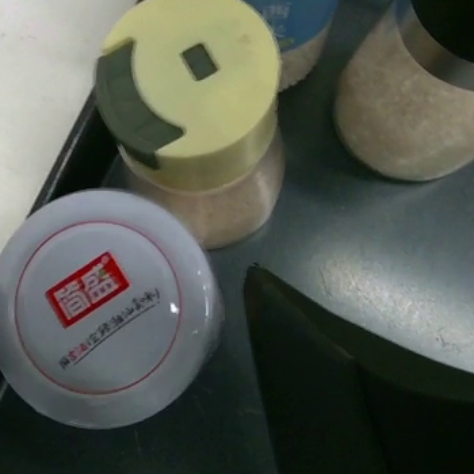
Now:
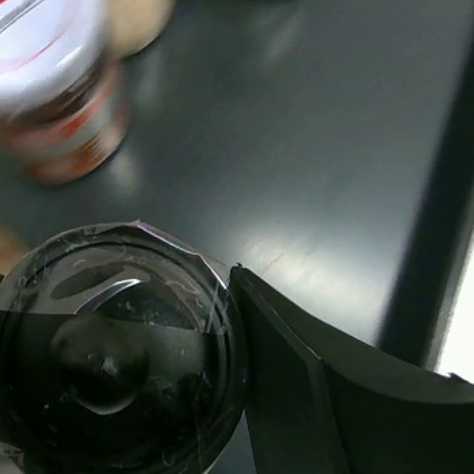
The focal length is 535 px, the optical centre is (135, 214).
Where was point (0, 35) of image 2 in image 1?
[90, 356]
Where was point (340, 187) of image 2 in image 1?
hidden
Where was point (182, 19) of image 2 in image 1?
[289, 203]
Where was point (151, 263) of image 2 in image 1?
moved
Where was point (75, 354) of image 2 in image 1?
moved
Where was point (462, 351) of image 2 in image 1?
out of view
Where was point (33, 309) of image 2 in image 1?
moved
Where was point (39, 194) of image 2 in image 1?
hidden
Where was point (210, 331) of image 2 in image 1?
moved
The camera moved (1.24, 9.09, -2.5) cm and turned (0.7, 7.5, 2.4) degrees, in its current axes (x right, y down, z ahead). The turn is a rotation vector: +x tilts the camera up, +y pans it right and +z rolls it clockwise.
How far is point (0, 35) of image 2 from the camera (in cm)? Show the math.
In image 1: (90, 356)
Lens distortion: small
Corrected for the turn = (90, 356) rotated by (-0.7, -7.5, -2.4) degrees = (24, 369)
Shift in y = 369 − 35 = 334 px
Pixels from centre = 369 − 214 = 155 px
Depth = (focal length × move down − pixels from centre × move ahead) ÷ shift = (535 × 9.09 − 155 × (-2.5)) ÷ 334 = (4863.15 − (-387.5)) ÷ 334 = 5250.65 ÷ 334 = 15.7 cm
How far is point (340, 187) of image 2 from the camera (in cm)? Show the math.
In image 1: hidden, so can't triangulate
Depth ≈ 23.6 cm
